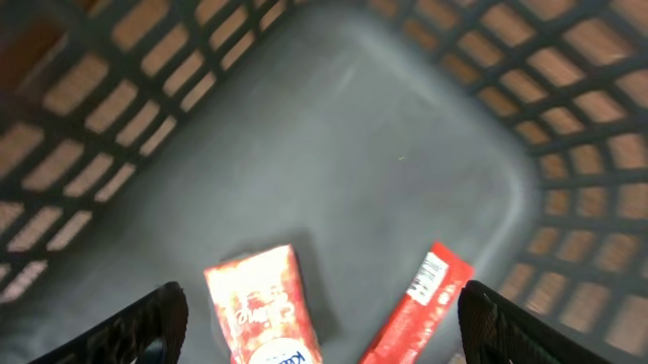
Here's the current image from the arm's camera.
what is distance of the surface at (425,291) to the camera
It's about 8.9 in away.
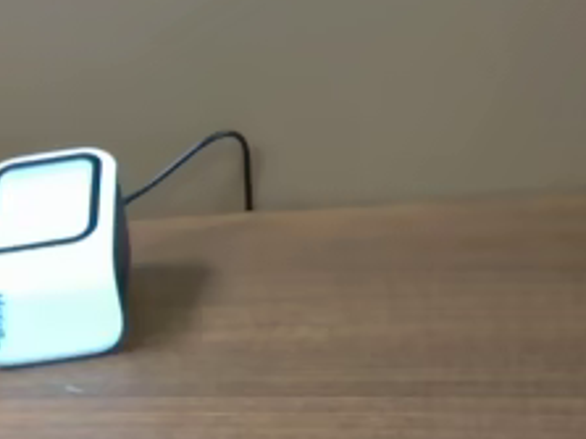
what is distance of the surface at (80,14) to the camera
It's about 23.4 in away.
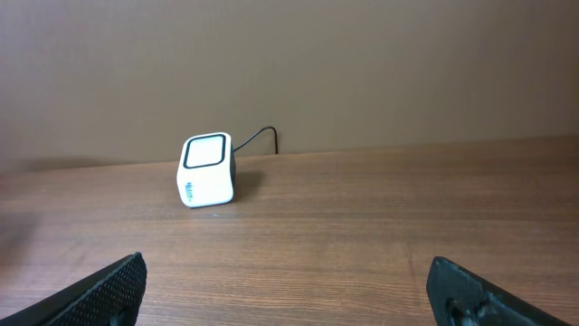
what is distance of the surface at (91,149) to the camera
It's about 28.5 in away.
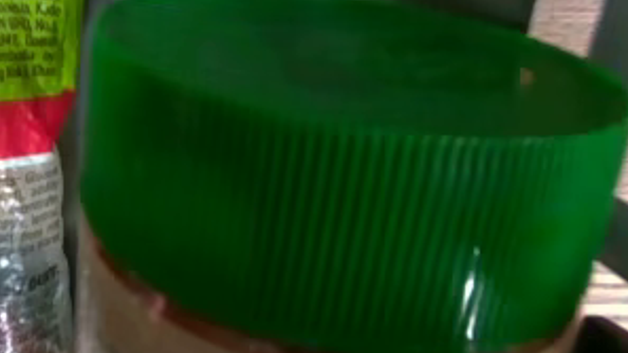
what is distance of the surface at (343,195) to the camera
It's about 2.4 in away.
